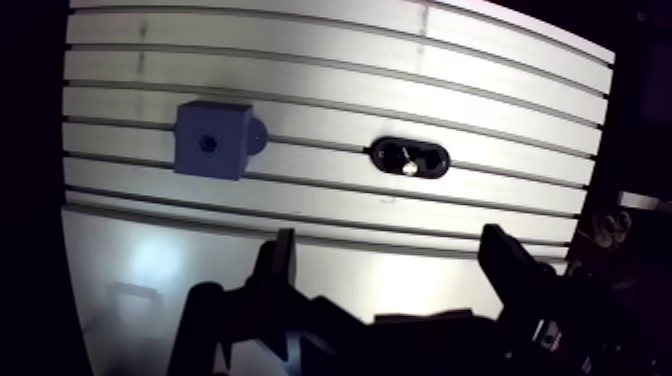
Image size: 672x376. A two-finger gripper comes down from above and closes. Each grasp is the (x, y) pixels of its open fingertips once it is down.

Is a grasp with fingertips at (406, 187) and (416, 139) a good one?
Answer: Yes

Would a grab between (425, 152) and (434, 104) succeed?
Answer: No

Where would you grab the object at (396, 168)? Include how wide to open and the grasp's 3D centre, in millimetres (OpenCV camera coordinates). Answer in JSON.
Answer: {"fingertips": [[395, 186], [414, 135]], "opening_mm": 67, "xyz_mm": [102, -37, 461]}

